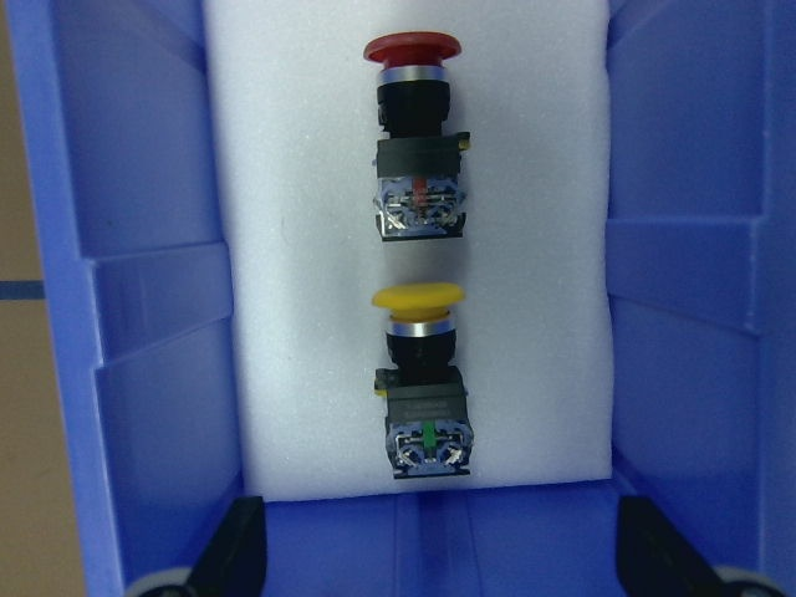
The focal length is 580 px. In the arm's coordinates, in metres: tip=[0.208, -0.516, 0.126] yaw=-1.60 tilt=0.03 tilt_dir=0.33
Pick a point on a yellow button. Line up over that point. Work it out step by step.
Yellow button: at (419, 374)
Where the gripper would land: (435, 427)
Error right in the picture ~ -0.006 m
Error up in the picture ~ 0.021 m
Picture right, in the arm's axes = (cos(yaw), sin(yaw)) = (cos(-1.60), sin(-1.60)) = (-0.029, -1.000)
Picture up, in the arm's axes = (-sin(yaw), cos(yaw)) = (1.000, -0.029)
Move = error right * picture right + error up * picture up = -0.006 * (-0.029, -1.000) + 0.021 * (1.000, -0.029) = (0.021, 0.005) m
New position = tip + move = (0.208, -0.516) + (0.021, 0.005) = (0.229, -0.511) m
Length of the move = sqrt(0.021**2 + 0.005**2) = 0.022 m
Lined up already (within 0.02 m)? 0.022 >= 0.02, so no
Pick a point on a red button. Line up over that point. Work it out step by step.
Red button: at (416, 151)
Where the gripper would land: (435, 427)
Error right in the picture ~ -0.006 m
Error up in the picture ~ 0.110 m
Picture right, in the arm's axes = (cos(yaw), sin(yaw)) = (cos(-1.60), sin(-1.60)) = (-0.029, -1.000)
Picture up, in the arm's axes = (-sin(yaw), cos(yaw)) = (1.000, -0.029)
Move = error right * picture right + error up * picture up = -0.006 * (-0.029, -1.000) + 0.110 * (1.000, -0.029) = (0.110, 0.003) m
New position = tip + move = (0.208, -0.516) + (0.110, 0.003) = (0.318, -0.513) m
Length of the move = sqrt(0.110**2 + 0.003**2) = 0.110 m
Lined up already (within 0.02 m)? 0.110 >= 0.02, so no
